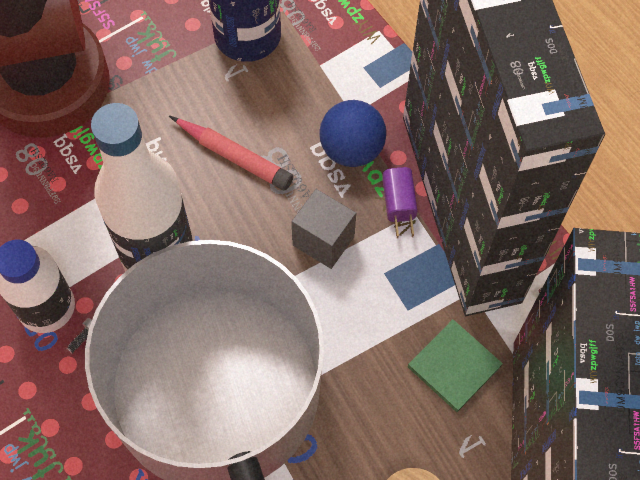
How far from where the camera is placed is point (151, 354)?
0.88 m

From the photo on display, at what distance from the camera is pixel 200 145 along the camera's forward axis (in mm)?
957

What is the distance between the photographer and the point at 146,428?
85.1cm

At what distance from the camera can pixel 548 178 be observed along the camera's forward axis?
26.73 inches

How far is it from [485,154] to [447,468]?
26.2 centimetres

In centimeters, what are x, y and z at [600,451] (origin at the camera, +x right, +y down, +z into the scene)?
(15.9, 12.0, 62.2)

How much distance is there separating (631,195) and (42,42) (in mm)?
1015

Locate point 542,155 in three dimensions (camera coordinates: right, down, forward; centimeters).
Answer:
(13.1, -5.0, 64.6)

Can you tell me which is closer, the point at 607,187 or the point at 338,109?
the point at 338,109

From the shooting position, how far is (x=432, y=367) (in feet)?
2.85

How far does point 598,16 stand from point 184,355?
3.658ft

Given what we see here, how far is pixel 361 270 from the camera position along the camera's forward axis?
0.91 m

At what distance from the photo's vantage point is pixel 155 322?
88.6 cm

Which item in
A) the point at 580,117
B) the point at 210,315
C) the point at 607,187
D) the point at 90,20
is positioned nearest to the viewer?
the point at 580,117

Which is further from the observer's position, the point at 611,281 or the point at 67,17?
the point at 67,17

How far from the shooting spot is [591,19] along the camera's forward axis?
173.5cm

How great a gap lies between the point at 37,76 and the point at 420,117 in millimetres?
318
